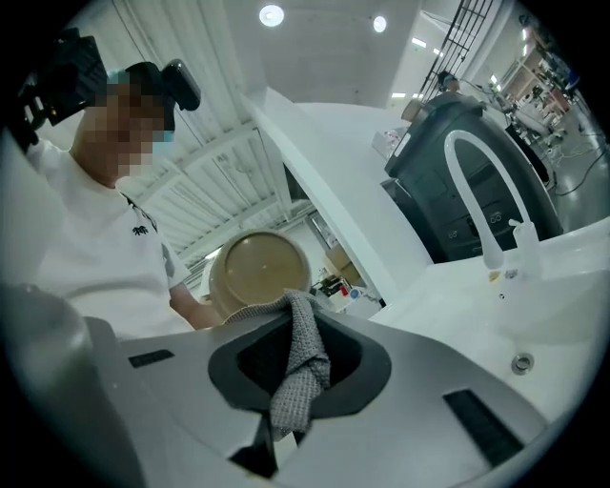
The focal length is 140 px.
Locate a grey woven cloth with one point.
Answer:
(296,367)

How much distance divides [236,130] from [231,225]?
191.0cm

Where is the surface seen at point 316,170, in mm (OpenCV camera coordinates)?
(62, -347, 657)

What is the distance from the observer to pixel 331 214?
31.37 inches

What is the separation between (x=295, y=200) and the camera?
3.252 metres

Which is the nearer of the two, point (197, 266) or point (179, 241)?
point (179, 241)

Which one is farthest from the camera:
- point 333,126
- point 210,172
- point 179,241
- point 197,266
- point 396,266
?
point 197,266

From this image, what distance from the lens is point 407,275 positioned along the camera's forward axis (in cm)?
53.0

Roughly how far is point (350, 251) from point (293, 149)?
3.806ft

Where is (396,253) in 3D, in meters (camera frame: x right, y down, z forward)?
(0.393, 0.050, 0.555)

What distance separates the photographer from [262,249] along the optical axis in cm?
13.1

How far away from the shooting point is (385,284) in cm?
60.0

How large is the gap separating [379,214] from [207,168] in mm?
2105

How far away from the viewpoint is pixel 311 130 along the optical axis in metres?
0.732

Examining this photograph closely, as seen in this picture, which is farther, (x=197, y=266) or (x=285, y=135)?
(x=197, y=266)

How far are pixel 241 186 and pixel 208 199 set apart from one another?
602 millimetres

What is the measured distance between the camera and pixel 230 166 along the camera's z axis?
180.3cm

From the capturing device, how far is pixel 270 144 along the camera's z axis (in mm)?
1594
